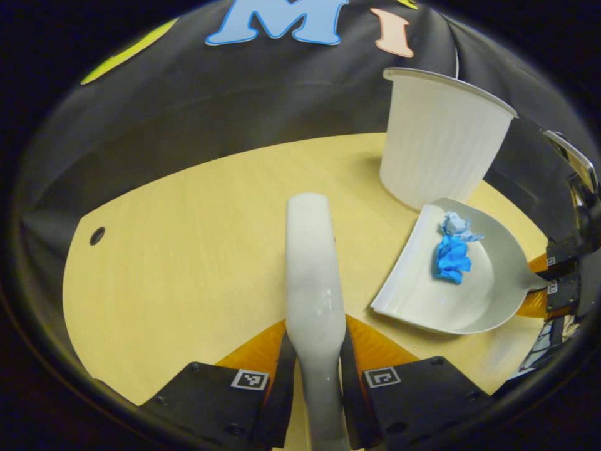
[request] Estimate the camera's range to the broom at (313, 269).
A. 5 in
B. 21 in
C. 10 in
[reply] A
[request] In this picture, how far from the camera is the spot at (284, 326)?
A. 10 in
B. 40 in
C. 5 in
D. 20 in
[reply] C
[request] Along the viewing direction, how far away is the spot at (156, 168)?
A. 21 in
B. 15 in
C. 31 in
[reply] B
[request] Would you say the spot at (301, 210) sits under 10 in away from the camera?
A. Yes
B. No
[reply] A
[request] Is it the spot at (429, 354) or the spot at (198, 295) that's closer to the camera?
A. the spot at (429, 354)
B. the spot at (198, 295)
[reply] A
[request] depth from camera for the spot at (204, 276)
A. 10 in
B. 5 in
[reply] A
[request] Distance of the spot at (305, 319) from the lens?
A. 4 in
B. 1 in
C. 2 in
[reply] A
